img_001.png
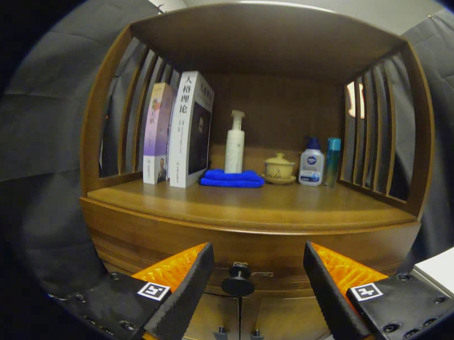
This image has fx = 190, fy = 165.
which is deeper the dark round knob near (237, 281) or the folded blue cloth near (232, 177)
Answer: The more distant is the folded blue cloth.
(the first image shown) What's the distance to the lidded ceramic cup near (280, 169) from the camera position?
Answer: 0.415 m or so.
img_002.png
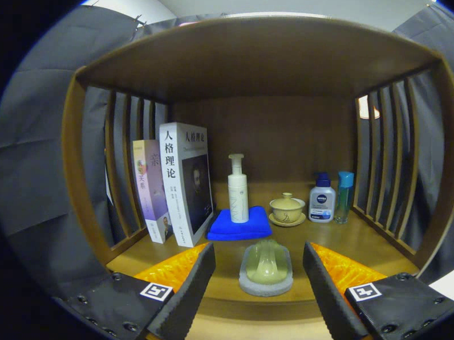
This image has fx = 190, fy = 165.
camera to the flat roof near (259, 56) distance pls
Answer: I'd say 0.232 m.
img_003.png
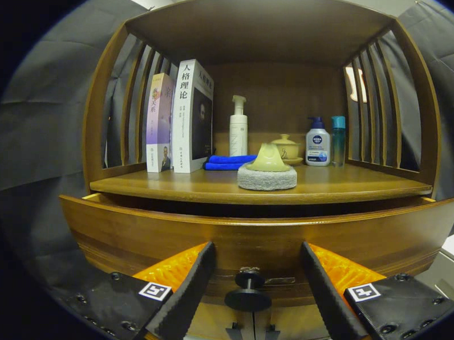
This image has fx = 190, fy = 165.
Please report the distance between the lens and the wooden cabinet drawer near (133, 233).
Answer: Somewhere near 0.163 m.
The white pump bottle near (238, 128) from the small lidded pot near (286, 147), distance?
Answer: They're about 0.123 m apart.
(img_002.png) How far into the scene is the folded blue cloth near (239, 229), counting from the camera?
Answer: Depth: 0.364 m.
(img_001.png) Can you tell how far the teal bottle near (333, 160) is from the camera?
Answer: Approximately 0.400 m.
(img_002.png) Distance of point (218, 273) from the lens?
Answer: Estimated at 0.252 m.
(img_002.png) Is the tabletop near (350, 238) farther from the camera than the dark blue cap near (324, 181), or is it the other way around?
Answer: Farther: the dark blue cap
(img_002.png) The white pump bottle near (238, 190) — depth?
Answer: Roughly 0.406 m from the viewpoint.
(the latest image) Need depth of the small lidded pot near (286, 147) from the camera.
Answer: 0.399 m or so.
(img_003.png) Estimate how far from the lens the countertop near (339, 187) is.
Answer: Depth: 0.199 m.
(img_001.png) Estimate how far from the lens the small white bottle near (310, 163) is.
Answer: Close to 0.423 m.
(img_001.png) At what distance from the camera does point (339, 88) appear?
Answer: I'd say 0.465 m.
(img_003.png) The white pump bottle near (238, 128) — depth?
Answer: Estimated at 0.426 m.
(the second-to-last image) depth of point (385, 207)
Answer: About 0.277 m.
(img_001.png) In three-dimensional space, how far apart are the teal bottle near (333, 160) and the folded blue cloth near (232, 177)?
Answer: Just about 0.249 m.
